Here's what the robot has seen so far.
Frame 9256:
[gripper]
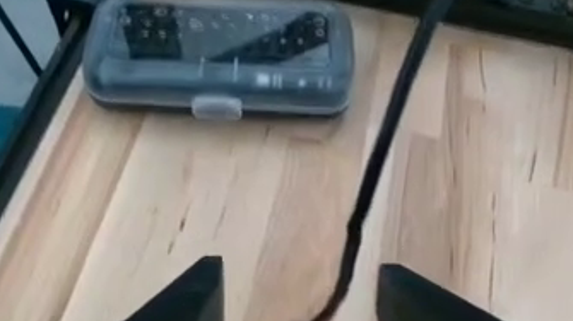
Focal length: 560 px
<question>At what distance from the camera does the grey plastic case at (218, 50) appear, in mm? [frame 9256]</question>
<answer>323 millimeters from the camera.</answer>
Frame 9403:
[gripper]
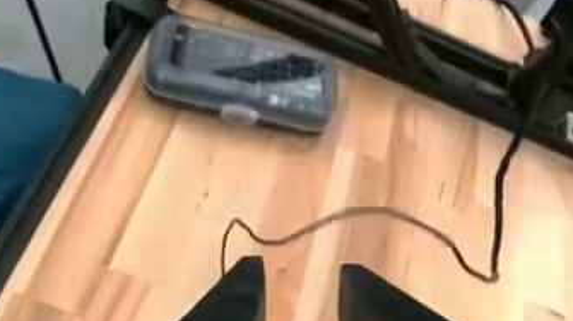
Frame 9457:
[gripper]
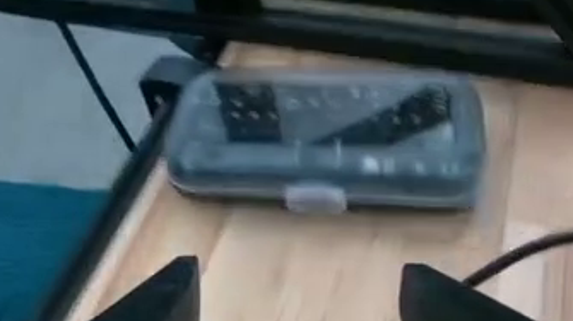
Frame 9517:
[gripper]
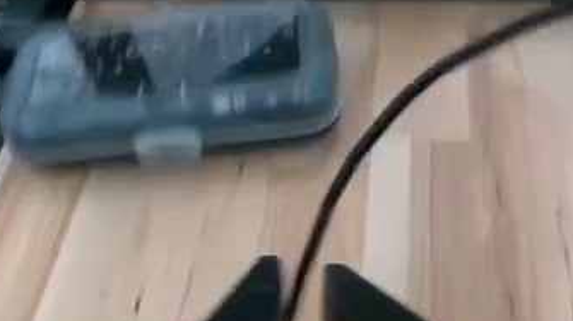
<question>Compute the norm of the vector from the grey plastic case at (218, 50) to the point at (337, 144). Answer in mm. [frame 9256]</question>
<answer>89 millimeters</answer>
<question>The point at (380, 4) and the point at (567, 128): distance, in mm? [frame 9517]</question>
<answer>Roughly 117 millimeters.</answer>
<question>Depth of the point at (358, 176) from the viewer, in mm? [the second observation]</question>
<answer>The camera is 465 millimeters from the point at (358, 176).</answer>
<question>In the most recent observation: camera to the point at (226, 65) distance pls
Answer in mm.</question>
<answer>Estimated at 255 millimeters.</answer>
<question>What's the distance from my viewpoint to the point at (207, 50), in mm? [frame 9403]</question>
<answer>Estimated at 443 millimeters.</answer>
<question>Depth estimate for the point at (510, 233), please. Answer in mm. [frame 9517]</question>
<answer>Approximately 227 millimeters.</answer>
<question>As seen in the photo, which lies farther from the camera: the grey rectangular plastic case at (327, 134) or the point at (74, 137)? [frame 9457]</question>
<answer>It's the point at (74, 137).</answer>
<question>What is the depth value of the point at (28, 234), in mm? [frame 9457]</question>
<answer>Roughly 394 millimeters.</answer>
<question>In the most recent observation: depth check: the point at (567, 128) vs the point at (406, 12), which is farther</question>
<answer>The point at (406, 12) is the farther one.</answer>
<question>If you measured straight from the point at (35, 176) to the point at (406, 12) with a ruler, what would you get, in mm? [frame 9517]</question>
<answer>Just about 210 millimeters.</answer>
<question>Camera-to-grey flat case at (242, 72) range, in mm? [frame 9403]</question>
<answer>Close to 443 millimeters.</answer>
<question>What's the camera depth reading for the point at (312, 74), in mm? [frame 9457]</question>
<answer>Depth: 305 millimeters.</answer>
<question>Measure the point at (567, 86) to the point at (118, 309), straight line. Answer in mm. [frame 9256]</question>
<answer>They're about 308 millimeters apart.</answer>
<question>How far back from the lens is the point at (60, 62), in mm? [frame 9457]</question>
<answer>1538 millimeters, roughly.</answer>
